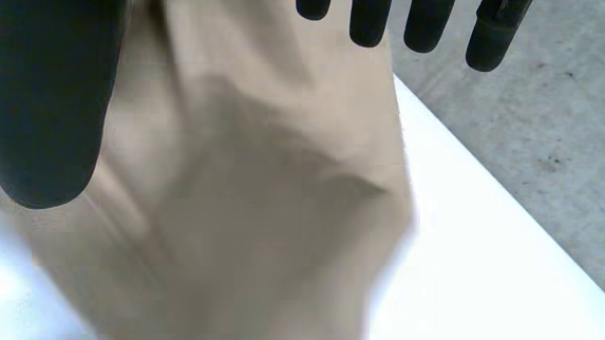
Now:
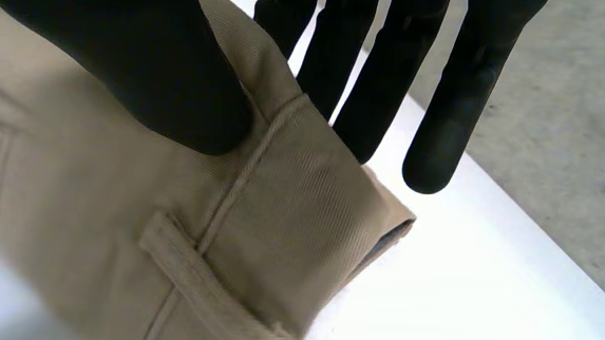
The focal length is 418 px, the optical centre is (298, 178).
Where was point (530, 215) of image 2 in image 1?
[602, 288]
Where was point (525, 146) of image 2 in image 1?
[596, 207]
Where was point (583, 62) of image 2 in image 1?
out of view
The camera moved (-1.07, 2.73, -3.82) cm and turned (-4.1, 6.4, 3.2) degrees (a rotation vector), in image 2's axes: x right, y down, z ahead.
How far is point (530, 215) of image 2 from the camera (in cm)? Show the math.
Match in image 1: (602, 288)
Lens distortion: small
Without the rotation = (602, 288) rotated by (4.1, -6.4, -3.2) degrees = (536, 236)
Disparity in y = 236 − 215 = 21 px
Pixels from centre = 236 − 178 = 58 px
Depth = (focal length × move down − pixels from centre × move ahead) ÷ disparity = (418 × 2.73 − 58 × (-3.82)) ÷ 21 = (1141.14 − (-221.56)) ÷ 21 = 1362.7 ÷ 21 = 64.9 cm
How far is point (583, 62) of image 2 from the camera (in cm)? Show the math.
Match in image 1: out of view, so can't triangulate
Depth by eye ≈ 56.8 cm
